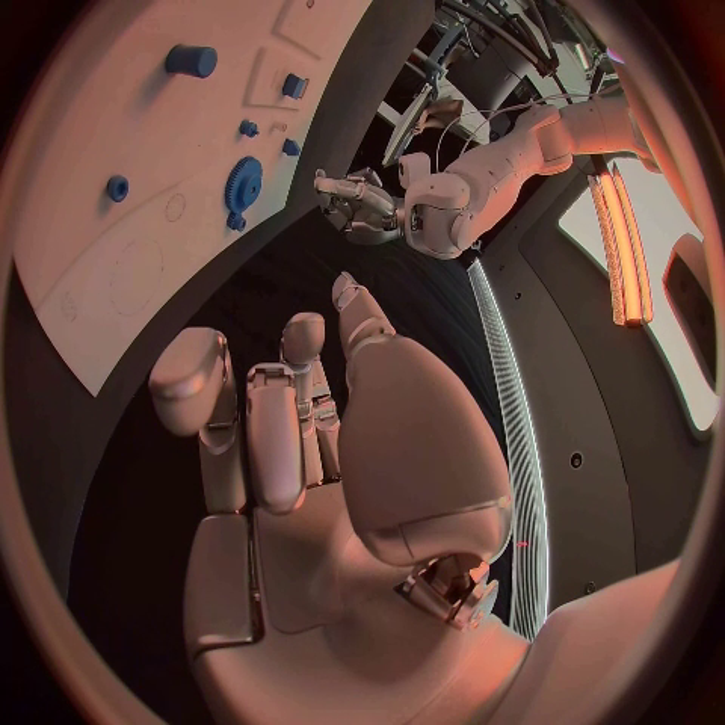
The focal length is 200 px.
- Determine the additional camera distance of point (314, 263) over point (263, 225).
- 65.0 cm
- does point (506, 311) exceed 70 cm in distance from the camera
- Yes
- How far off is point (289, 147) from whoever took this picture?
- 22.3 cm
